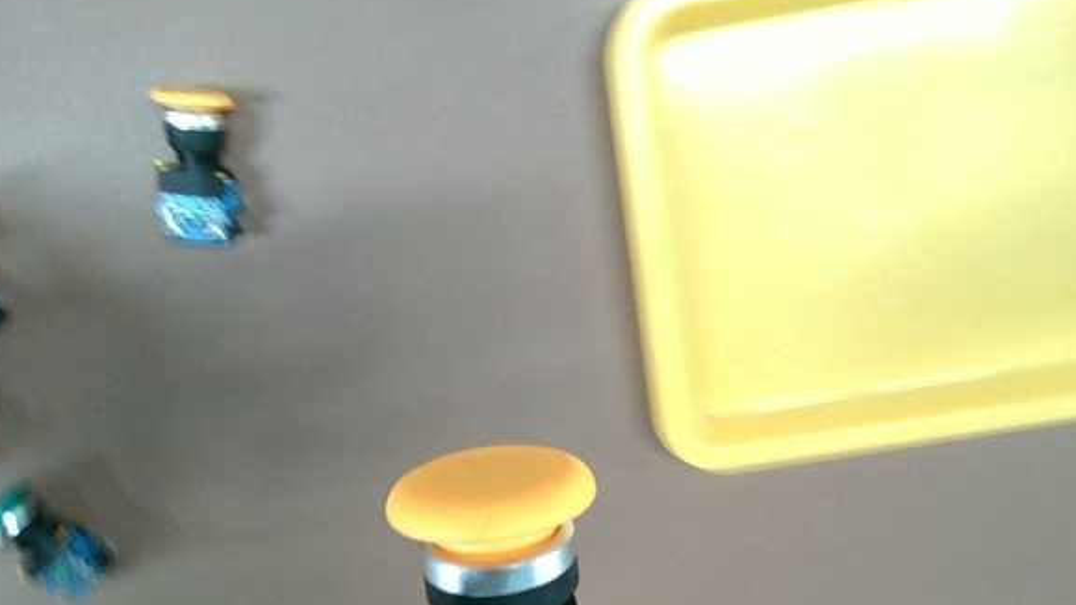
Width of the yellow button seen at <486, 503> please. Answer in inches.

1.5 inches.

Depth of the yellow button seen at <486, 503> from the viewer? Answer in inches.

5.1 inches.

